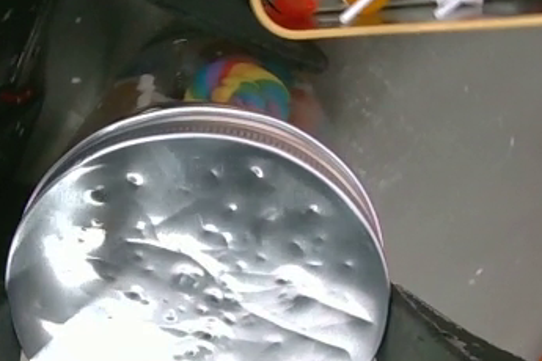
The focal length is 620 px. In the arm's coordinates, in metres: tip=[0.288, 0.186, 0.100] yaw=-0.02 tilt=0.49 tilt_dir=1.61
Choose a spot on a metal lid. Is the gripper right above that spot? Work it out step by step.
Metal lid: at (198, 280)
Spot straight below the gripper: (202, 297)
Error right in the picture ≈ 0.000 m
Error up in the picture ≈ 0.013 m
Picture right, in the arm's axes = (cos(yaw), sin(yaw)) = (cos(-0.02), sin(-0.02)) = (1.000, -0.020)
Picture up, in the arm's axes = (-sin(yaw), cos(yaw)) = (0.020, 1.000)
Move = error right · picture right + error up · picture up = 0.000 · (1.000, -0.020) + 0.013 · (0.020, 1.000) = (0.000, 0.013) m
Target = tip + move = (0.288, 0.186) + (0.000, 0.013) = (0.288, 0.199) m
Length of the move = √(0.000² + 0.013²) = 0.013 m
Lined up (within 0.02 m)? 0.013 < 0.02, so yes
